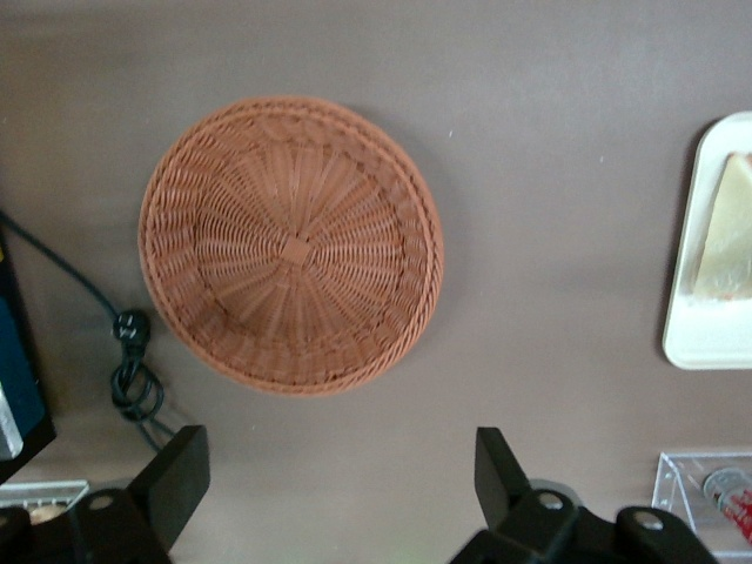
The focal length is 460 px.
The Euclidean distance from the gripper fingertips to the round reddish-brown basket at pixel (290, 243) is 32.9 centimetres.
